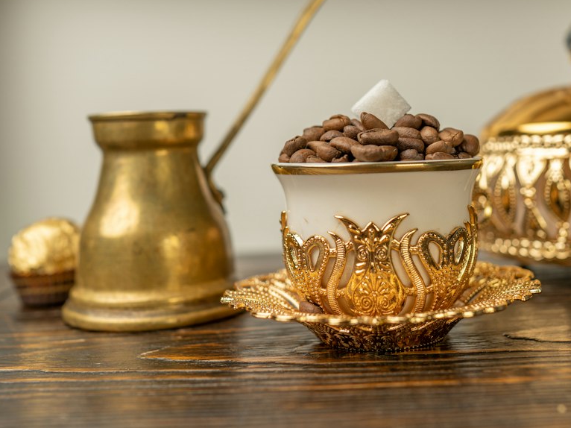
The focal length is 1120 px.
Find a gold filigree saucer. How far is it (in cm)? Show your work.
Position in the image: (385, 326)
Edge pixels: (224, 302), (539, 291)
Apparent span = √((539 - 224)² + (302 - 291)²) = 315 px
Real span ≈ 10.1 cm
Distance = focal length × real span / apparent span = 1120 × 10.1 / 315 = 35.9 cm
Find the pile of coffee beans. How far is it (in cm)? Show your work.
Position in the image: (379, 141)
Edge pixels: (283, 145), (477, 139)
Apparent span = √((477 - 283)² + (145 - 139)²) = 194 px
Real span ≈ 6.1 cm
Distance = focal length × real span / apparent span = 1120 × 6.1 / 194 = 35.2 cm
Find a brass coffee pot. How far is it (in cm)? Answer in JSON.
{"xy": [161, 215], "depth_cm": 39.9}
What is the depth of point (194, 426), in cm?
30.4
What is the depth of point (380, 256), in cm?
34.4
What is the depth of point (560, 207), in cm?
42.5
